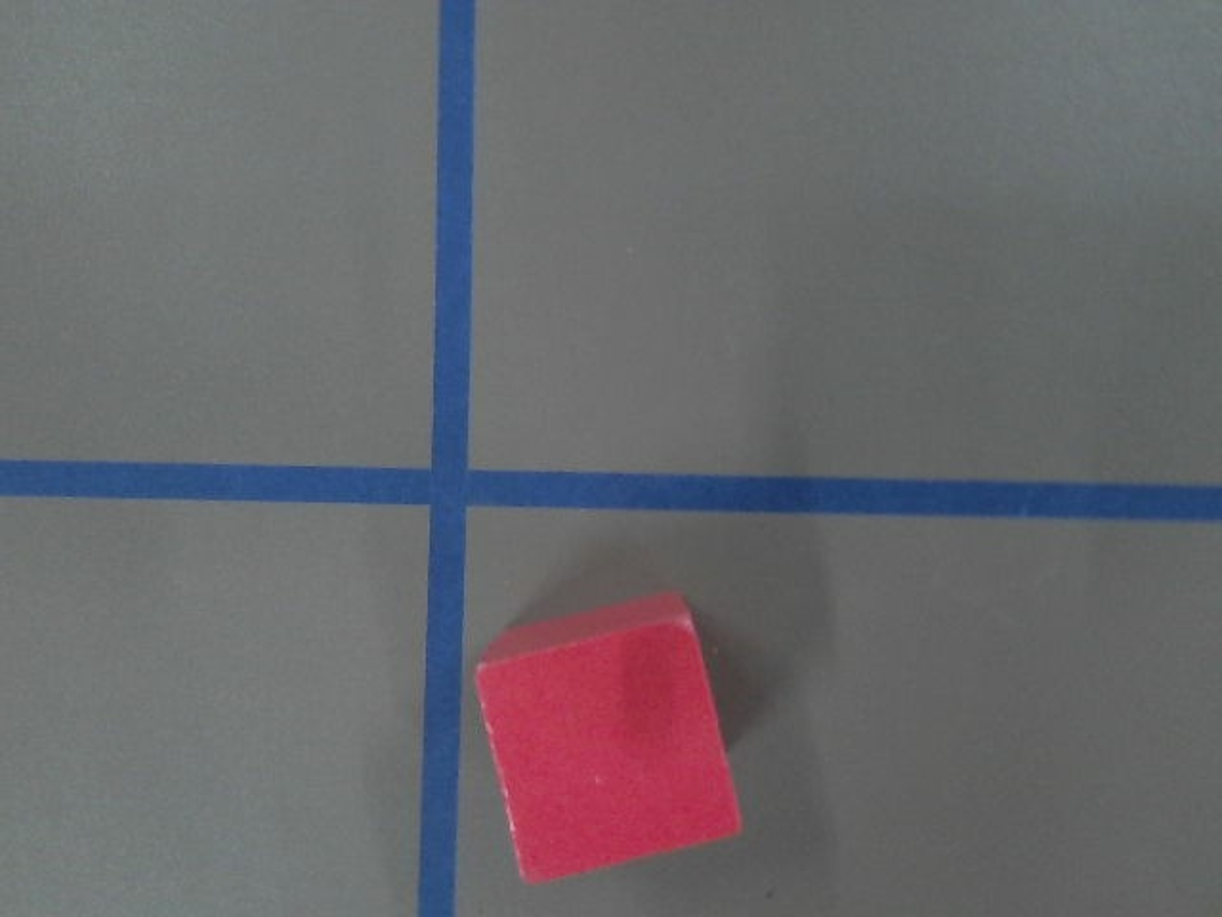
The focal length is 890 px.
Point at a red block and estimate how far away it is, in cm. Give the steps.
Position in the image: (596, 698)
Endpoints: (497, 761), (715, 709)
Span in the image = √((715 - 497)² + (761 - 709)²) = 224 px
True span ≈ 4.8 cm
Distance from the camera = focal length · true span / span in the image = 890 · 4.8 / 224 = 19.1 cm
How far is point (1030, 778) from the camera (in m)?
0.243
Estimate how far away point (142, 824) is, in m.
0.243
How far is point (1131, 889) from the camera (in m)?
0.243
